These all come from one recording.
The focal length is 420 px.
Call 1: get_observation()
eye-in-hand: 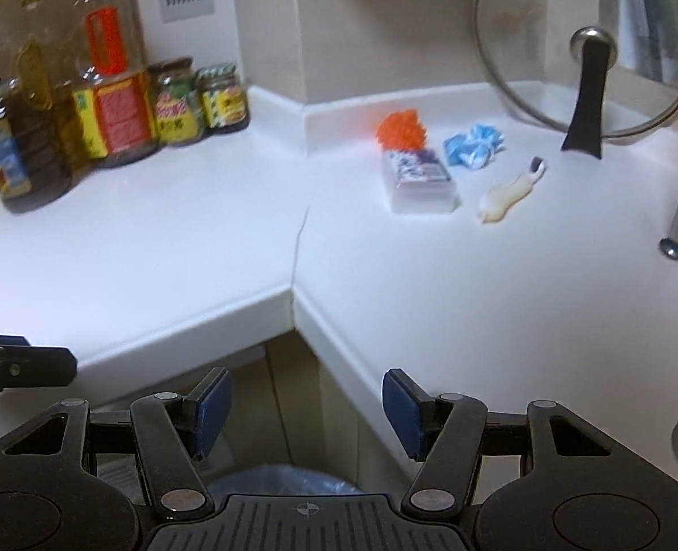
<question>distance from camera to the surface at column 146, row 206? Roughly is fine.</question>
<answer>About 16 inches.</answer>
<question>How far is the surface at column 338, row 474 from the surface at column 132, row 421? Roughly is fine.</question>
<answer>Best guess: 17 inches.</answer>
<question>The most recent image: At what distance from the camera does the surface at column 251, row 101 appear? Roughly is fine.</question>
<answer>The surface at column 251, row 101 sits about 23 inches away.</answer>
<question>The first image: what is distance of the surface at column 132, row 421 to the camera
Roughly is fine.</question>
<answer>About 3 inches from the camera.</answer>
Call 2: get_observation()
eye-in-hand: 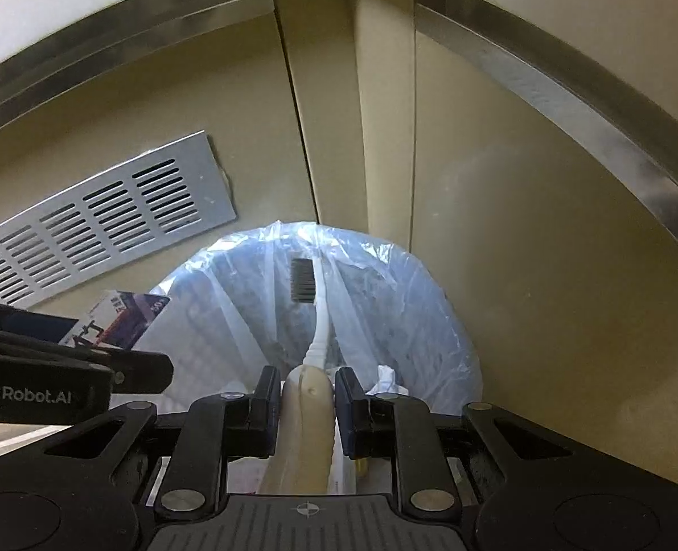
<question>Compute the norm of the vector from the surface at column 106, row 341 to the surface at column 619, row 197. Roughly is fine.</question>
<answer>~8 inches</answer>
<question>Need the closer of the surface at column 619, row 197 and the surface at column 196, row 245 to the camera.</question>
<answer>The closer one is the surface at column 619, row 197.</answer>
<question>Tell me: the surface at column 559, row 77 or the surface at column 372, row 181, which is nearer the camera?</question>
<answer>The surface at column 559, row 77 is closest.</answer>
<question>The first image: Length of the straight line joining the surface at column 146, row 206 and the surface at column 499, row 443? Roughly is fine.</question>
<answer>Roughly 17 inches in a straight line.</answer>
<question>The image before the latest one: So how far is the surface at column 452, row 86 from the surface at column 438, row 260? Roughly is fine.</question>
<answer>They're about 14 inches apart.</answer>
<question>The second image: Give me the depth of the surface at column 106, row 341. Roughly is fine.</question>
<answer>The surface at column 106, row 341 sits about 7 inches away.</answer>
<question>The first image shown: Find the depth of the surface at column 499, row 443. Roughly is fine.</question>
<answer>It's 3 inches away.</answer>
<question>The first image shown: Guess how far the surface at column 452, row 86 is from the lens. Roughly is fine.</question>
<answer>The camera is 21 inches from the surface at column 452, row 86.</answer>
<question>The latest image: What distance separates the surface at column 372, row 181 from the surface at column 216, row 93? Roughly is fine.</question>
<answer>Best guess: 5 inches.</answer>
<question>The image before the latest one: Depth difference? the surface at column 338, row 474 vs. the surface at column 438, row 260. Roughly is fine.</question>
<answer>About 6 inches further away.</answer>
